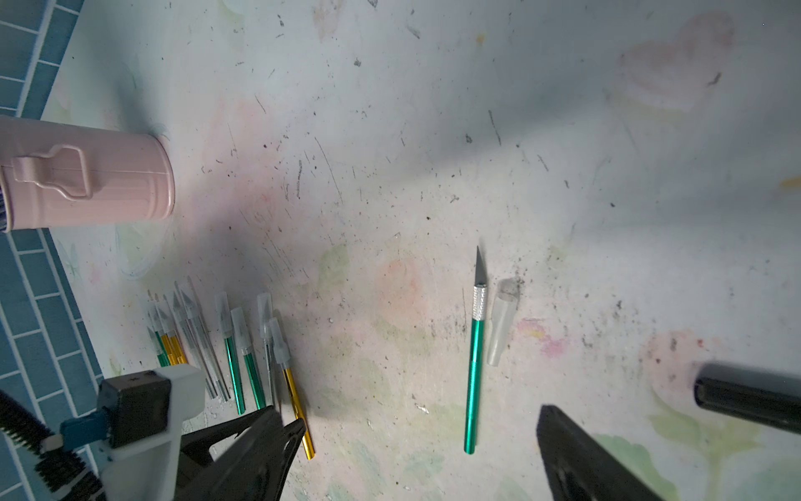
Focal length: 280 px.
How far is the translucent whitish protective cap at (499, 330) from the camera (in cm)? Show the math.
Actual size ~ 4.6 cm
Edge pixels: (493, 366), (507, 292)
Size in the image = sqrt((507 - 493)**2 + (366 - 292)**2) = 75 px
Depth = focal length * actual size / size in the image = 280 * 4.6 / 75 = 17.2 cm
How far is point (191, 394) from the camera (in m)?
0.178
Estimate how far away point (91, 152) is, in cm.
26.0
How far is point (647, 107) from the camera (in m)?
0.126
